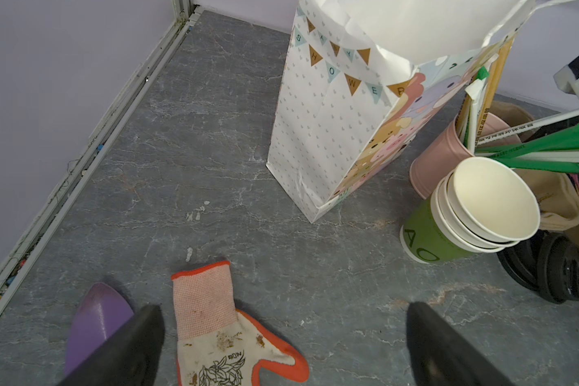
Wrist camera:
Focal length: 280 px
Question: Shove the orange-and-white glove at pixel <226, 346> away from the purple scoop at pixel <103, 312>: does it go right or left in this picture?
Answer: right

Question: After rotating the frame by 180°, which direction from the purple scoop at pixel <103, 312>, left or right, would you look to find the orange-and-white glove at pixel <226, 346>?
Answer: left

